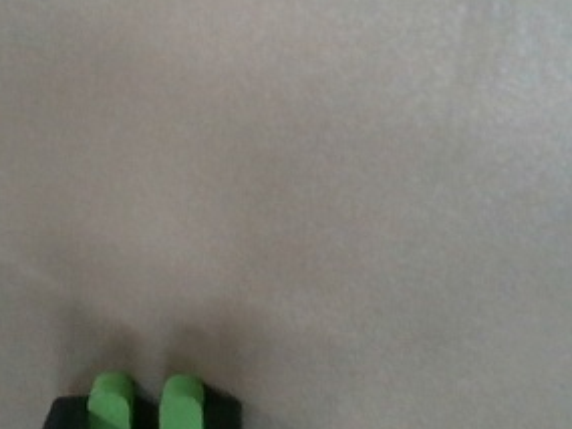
camera-to-spot at (194, 375) distance - 155mm
the spot at (387, 425) behind the spot at (198, 57) (depth) - 23mm
the spot at (427, 218) z-depth - 148mm
the spot at (494, 162) distance from the spot at (226, 218) - 49mm
camera-to-spot at (494, 162) distance - 145mm
